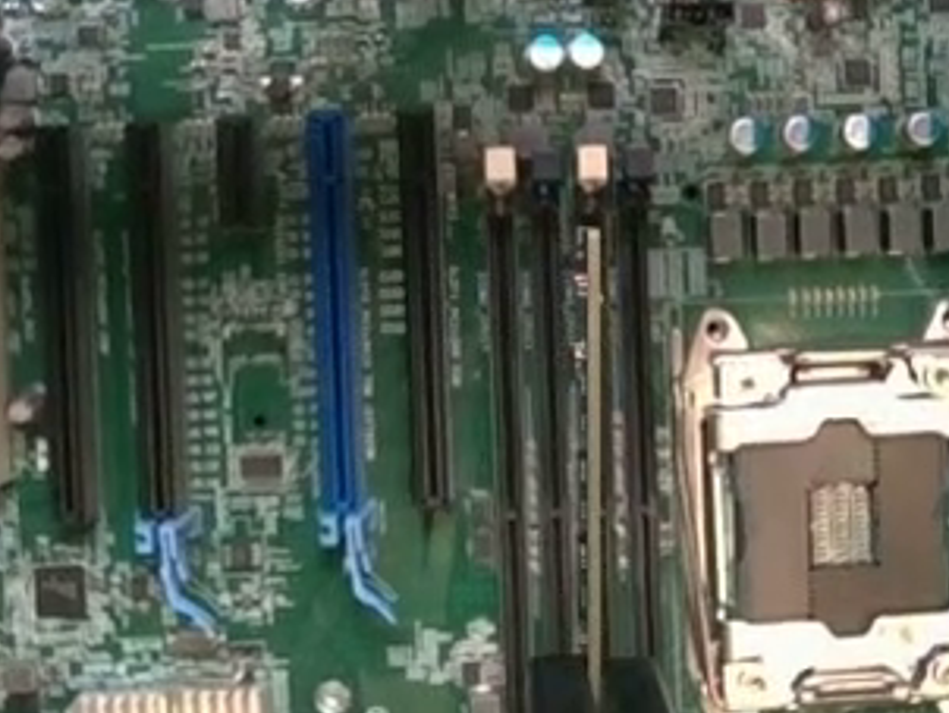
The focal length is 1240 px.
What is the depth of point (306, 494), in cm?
28.7
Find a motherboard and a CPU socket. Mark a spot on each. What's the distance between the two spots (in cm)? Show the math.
Motherboard: at (356, 325), depth: about 28.6 cm
CPU socket: at (837, 469), depth: about 28.9 cm
Difference across the image: about 11.7 cm
Depth difference = 28.9 - 28.6 = 0.3 cm
Total distance = sqrt(difference across the image^2 + depth difference^2) = sqrt(11.7^2 + 0.3^2) = 11.7 cm
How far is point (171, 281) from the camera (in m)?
0.284
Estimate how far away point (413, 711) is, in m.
0.288
